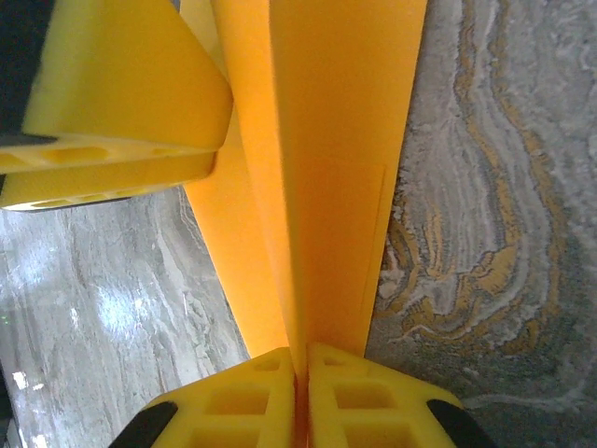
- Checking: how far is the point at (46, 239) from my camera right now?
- around 22.8 centimeters
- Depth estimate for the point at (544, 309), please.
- around 6.5 centimeters
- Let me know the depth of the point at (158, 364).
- around 14.6 centimeters
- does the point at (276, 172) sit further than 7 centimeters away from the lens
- yes
